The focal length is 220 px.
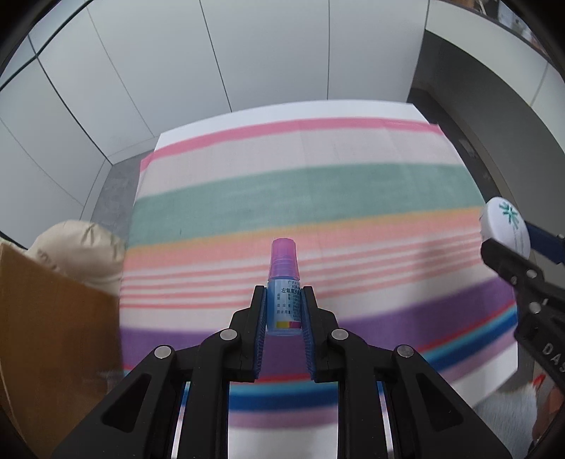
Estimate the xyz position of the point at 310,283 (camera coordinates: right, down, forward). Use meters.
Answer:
(0.029, 0.045, 0.215)

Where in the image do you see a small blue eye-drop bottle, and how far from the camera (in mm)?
(283,304), 109 mm

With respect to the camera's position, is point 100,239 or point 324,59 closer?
point 100,239

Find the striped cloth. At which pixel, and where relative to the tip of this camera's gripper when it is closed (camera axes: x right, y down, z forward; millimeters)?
[300, 191], offset (23, -92, 131)

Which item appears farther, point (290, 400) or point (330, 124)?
point (330, 124)

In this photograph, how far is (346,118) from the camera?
32.0 cm

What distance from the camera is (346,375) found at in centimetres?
5.5

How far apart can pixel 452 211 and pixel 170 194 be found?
402mm

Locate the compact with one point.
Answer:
[507,226]

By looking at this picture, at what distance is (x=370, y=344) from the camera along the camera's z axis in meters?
0.184

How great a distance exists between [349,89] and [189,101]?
2.472 ft

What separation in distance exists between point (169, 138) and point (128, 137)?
95.7 cm

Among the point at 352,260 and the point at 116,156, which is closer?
the point at 352,260

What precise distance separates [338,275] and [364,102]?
13.50 inches

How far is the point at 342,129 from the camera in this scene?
0.308 metres

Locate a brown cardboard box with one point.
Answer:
(49, 335)

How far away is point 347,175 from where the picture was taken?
0.267 meters

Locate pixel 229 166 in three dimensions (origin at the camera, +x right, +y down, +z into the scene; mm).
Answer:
(-74, -100, 289)

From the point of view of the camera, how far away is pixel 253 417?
0.161m

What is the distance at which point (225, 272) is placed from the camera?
22.6 cm

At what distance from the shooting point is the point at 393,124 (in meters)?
0.311
